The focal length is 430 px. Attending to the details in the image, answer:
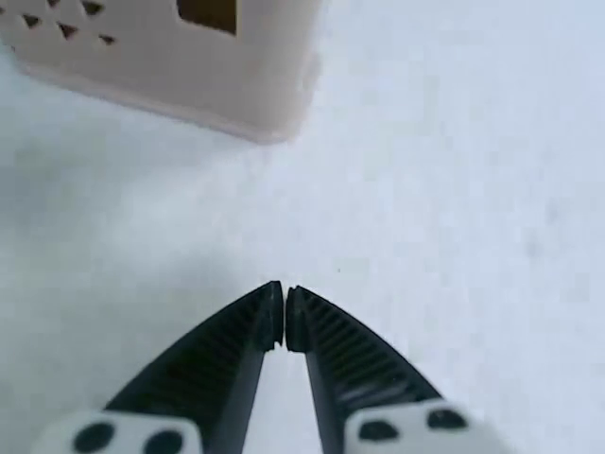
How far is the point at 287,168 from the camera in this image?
19.9cm

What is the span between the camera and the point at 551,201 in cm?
21.5

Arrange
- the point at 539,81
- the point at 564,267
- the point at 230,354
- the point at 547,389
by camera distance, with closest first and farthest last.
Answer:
the point at 230,354 → the point at 547,389 → the point at 564,267 → the point at 539,81

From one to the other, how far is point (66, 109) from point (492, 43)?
0.23 m

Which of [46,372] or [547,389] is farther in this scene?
[547,389]

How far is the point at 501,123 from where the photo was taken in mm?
231

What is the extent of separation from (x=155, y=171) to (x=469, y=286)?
0.15 metres

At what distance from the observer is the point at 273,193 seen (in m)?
0.19

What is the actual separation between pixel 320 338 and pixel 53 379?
4.24 inches

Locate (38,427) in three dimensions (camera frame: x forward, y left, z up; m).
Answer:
(0.144, 0.093, -0.068)

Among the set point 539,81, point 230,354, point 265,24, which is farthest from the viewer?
point 539,81

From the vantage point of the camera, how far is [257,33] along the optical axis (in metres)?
0.15

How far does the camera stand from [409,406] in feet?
0.26

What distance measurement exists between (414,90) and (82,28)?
159mm

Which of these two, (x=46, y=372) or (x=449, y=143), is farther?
(x=449, y=143)

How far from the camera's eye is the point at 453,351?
0.580 feet

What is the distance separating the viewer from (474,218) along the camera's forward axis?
0.20 m

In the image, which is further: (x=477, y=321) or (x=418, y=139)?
(x=418, y=139)

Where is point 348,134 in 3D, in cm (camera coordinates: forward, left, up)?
(21.3, -1.8, 4.6)

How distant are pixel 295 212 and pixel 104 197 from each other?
0.08 metres

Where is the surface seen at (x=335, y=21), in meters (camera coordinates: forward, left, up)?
(0.245, -0.013, 0.118)

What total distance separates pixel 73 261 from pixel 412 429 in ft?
0.48

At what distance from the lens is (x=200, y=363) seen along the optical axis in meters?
0.09
